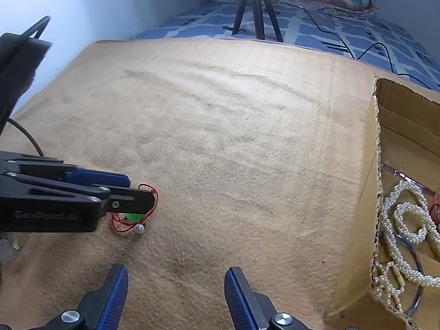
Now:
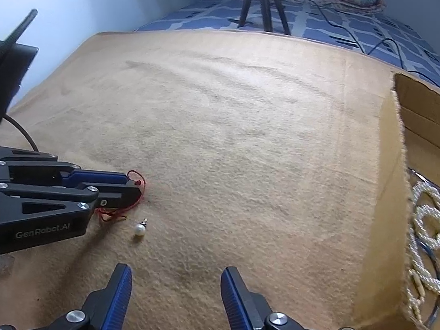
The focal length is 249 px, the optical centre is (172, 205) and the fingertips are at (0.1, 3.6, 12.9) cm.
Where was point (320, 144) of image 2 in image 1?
[305, 148]
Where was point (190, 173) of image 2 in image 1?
[184, 176]
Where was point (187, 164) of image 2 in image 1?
[182, 168]
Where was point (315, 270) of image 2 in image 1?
[297, 262]
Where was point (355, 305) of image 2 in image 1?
[335, 294]
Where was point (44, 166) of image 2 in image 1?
[50, 166]
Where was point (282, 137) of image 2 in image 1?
[269, 142]
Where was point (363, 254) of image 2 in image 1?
[343, 248]
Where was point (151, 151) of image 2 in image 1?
[149, 156]
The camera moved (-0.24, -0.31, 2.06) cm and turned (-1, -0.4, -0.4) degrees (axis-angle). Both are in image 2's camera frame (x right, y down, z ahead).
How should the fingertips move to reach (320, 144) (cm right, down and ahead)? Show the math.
In image 1: (305, 148)
Lens distortion: too large to triangulate
Depth by eye ≈ 19.5 cm
Right of the camera ≈ 13.6 cm
Down from the camera ≈ -5.6 cm
From the fingertips = (right, down, depth) - fingertips = (13.6, -5.6, 19.5) - (0.1, 3.6, 12.9) = (13.5, -9.2, 6.6) cm
Between the fingers? no
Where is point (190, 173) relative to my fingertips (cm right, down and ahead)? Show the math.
In image 1: (184, 176)
Lens distortion: small
Without the rotation = (184, 176) rotated by (1, 0.4, 0.4) degrees = (186, 172)
Shift in x = 186 - 190 = -4 px, too small to triangulate
Depth by eye ≈ 20.6 cm
Right of the camera = (x - centre x) × depth / focal length = (190 - 172) × 20.6 / 249 = 1.5 cm
Down from the camera = (y - centre y) × depth / focal length = (173 - 205) × 20.6 / 249 = -2.6 cm
From the fingertips = (right, down, depth) - fingertips = (1.5, -2.6, 20.6) - (0.1, 3.6, 12.9) = (1.4, -6.2, 7.7) cm
Between the fingers? no
